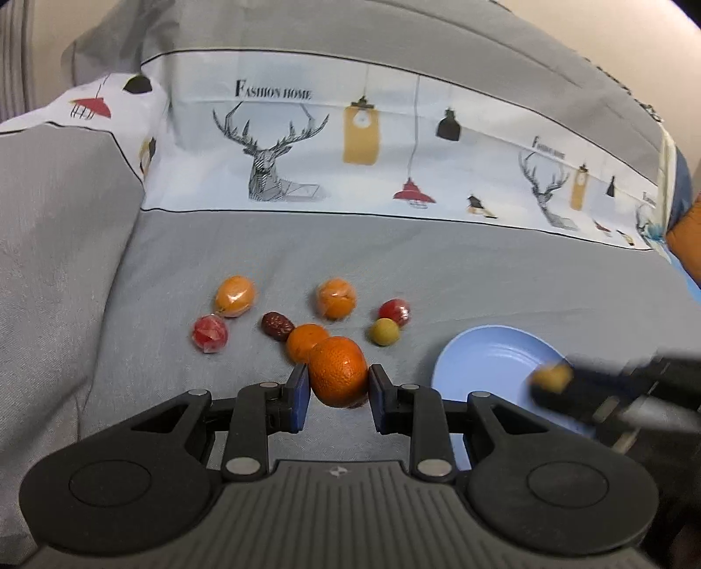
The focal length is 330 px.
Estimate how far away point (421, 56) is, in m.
0.463
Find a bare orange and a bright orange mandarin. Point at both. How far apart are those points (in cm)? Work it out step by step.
Bare orange: at (337, 297), depth ≈ 30.8 cm
Bright orange mandarin: at (337, 360), depth ≈ 14.3 cm
Gap across the image ≈ 2.5 cm
Depth gap = 30.8 − 14.3 = 16.5 cm
Total distance = √(gap across the image² + depth gap²) = √(2.5² + 16.5²) = 16.7 cm
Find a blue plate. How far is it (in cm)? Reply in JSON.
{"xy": [493, 358], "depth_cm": 31.0}
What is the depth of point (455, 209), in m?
0.546
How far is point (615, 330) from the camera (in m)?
0.388
